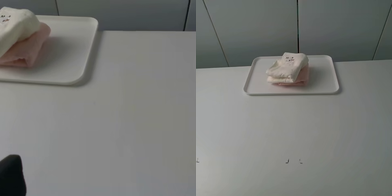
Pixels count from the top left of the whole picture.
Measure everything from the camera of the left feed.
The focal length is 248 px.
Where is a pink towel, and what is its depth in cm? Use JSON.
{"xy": [24, 53], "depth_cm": 55.4}
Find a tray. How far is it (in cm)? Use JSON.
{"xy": [69, 61], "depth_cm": 58.8}
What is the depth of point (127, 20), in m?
0.751
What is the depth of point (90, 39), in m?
0.647
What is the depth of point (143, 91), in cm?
51.2
